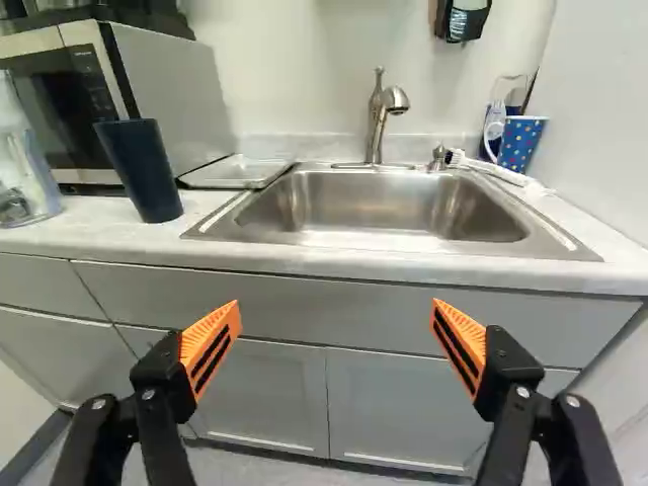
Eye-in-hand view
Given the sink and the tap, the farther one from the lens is the sink.
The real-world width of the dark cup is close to 0.081 m.
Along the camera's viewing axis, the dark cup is 0.402 m out.
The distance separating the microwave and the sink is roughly 0.615 m.
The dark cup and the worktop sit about 0.135 m from each other.
